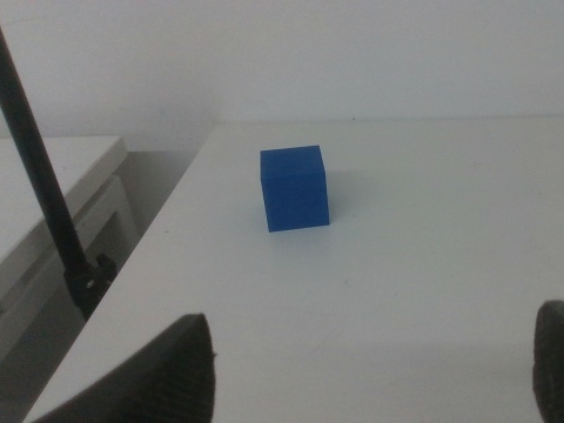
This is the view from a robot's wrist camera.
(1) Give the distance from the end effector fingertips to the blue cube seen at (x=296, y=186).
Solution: Roughly 31.8 centimetres.
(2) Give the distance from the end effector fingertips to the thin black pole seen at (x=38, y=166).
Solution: Roughly 42.5 centimetres.
